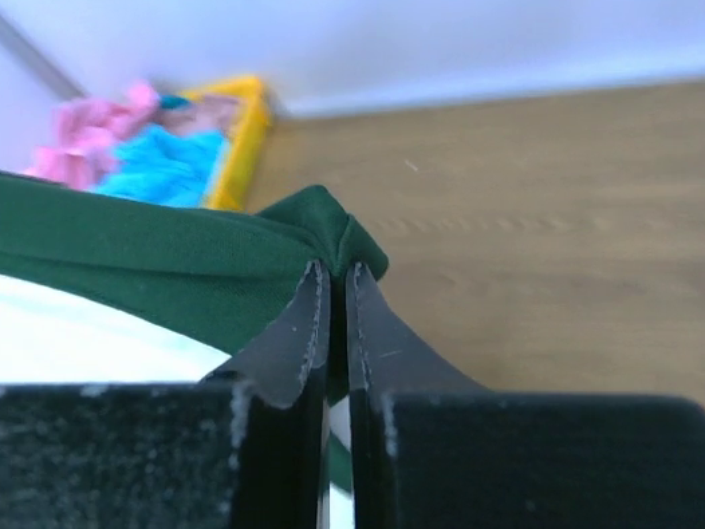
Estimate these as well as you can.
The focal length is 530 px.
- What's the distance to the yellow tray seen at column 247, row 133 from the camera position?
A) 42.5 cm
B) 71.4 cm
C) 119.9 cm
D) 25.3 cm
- B
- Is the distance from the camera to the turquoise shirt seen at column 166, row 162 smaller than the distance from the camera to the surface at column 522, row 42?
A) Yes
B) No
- B
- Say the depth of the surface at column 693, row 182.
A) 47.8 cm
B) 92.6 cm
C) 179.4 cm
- A
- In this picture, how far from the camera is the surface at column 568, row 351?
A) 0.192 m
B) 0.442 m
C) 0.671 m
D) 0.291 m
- B
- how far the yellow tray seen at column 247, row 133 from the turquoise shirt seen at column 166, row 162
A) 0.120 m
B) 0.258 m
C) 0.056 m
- A
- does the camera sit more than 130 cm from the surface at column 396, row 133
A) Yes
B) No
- B
